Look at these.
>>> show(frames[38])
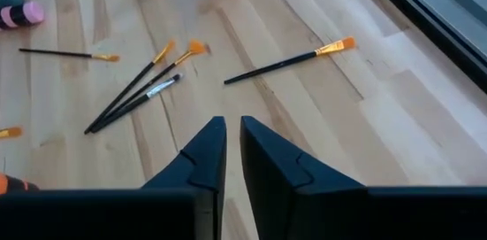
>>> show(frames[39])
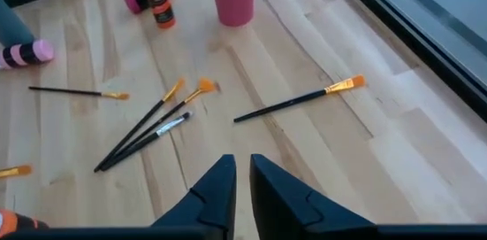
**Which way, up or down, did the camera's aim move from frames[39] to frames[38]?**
down

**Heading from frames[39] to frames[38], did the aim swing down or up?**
down

